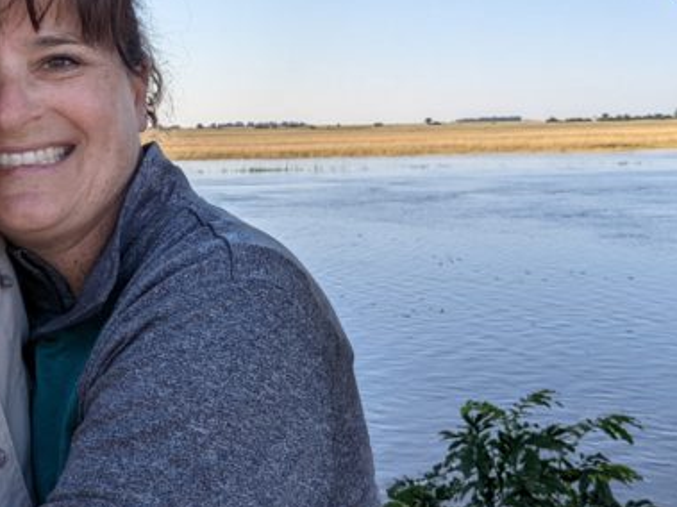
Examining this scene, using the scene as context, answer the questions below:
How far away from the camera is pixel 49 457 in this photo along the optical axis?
1447 millimetres

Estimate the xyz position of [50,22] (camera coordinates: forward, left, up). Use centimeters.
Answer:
(165, 55, 44)

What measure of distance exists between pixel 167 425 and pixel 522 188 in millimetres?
44986

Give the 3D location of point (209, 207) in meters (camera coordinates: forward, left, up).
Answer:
(1.57, 0.23, 0.08)

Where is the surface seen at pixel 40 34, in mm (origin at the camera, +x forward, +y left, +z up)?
(1638, 571, 415)

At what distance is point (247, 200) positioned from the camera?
38680 millimetres

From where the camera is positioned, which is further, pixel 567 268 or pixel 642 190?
pixel 642 190

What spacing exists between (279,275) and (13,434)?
1.60 ft

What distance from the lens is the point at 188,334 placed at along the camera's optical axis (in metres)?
1.26

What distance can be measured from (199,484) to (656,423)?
1137 cm

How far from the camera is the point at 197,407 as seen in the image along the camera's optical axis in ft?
3.97

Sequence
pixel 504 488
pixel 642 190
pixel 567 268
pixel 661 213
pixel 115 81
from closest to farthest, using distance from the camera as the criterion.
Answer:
pixel 115 81 → pixel 504 488 → pixel 567 268 → pixel 661 213 → pixel 642 190

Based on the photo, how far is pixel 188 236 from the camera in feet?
4.68

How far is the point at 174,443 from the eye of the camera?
1194 millimetres

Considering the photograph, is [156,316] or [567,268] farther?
[567,268]

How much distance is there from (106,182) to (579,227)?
2835 centimetres

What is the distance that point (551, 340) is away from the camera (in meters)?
15.2

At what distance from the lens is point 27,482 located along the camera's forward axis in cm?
144

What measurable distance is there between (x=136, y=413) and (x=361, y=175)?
55880 mm

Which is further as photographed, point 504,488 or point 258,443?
point 504,488

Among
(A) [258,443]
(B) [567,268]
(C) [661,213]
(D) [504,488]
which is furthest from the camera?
(C) [661,213]

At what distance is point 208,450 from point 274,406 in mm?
110

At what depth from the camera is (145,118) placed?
2074mm
